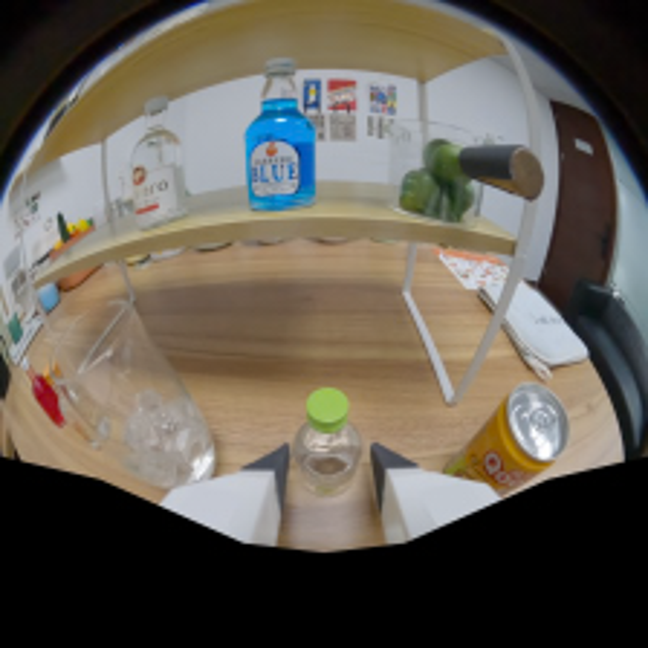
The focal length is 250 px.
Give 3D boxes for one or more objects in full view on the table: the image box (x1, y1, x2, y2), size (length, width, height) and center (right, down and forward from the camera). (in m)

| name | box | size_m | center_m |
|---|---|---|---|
| small bottle with green cap | [292, 388, 362, 498] | [0.031, 0.029, 0.098] | [0.002, 0.078, 0.124] |

